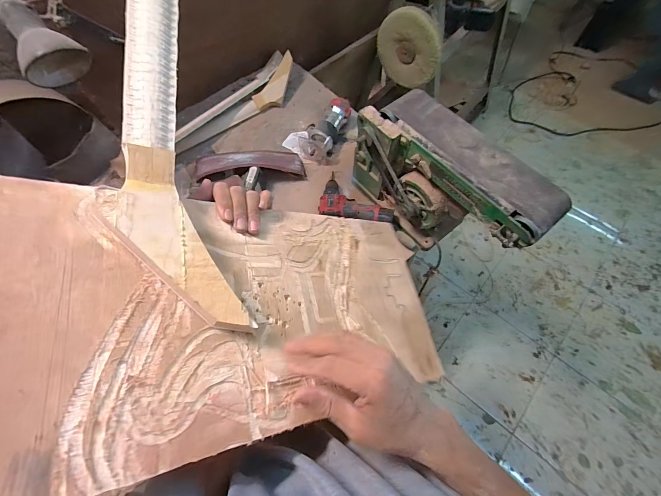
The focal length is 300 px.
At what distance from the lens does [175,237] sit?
30.3 cm

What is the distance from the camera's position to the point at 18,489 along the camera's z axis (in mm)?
199

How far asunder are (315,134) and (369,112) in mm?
264

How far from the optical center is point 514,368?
131.2cm

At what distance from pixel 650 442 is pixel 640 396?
0.160m

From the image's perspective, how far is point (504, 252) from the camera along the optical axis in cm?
149.7

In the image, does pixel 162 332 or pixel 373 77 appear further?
pixel 373 77

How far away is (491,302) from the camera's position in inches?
56.94

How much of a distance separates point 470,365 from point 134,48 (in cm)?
148.0

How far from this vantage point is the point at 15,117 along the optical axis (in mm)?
789

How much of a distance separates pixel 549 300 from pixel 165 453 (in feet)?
5.437

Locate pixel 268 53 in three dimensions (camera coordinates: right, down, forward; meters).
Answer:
(-0.223, -0.690, 1.074)

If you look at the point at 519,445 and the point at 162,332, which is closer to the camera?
the point at 162,332

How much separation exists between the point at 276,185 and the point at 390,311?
57.5 centimetres

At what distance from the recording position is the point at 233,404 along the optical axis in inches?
11.30

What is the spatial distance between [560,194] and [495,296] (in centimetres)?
104.3

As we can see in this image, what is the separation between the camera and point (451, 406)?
4.067 feet

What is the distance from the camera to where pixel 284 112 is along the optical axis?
39.66 inches

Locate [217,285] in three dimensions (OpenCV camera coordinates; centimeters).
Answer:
(-11.4, 3.8, 30.5)

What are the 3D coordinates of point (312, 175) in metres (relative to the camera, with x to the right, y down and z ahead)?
(-0.054, -0.216, 0.905)

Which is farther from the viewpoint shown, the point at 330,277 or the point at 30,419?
the point at 330,277

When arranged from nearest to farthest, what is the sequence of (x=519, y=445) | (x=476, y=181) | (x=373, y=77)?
(x=476, y=181)
(x=519, y=445)
(x=373, y=77)

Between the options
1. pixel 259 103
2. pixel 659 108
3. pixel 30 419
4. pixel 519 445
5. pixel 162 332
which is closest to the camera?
pixel 30 419
